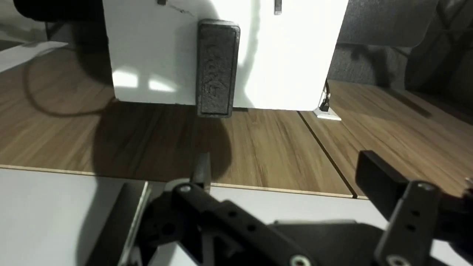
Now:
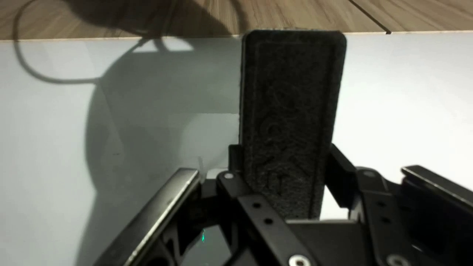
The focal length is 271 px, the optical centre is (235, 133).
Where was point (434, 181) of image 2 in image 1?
on the gripper
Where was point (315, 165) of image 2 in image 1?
moved
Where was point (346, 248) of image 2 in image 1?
on the gripper
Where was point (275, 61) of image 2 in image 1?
moved
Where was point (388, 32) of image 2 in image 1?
[354, 196]
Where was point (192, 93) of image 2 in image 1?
hidden
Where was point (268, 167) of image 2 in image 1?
moved
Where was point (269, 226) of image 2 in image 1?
on the gripper
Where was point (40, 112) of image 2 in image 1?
out of view
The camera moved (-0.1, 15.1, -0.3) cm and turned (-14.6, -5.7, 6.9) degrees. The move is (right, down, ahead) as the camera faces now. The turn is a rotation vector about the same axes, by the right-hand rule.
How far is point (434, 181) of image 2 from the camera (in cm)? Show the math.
Match in image 1: it moves with the camera, so can't triangulate
Depth by eye ≈ 11.7 cm
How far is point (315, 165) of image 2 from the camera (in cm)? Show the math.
Match in image 1: it moved, so can't triangulate
Depth by eye ≈ 17.0 cm
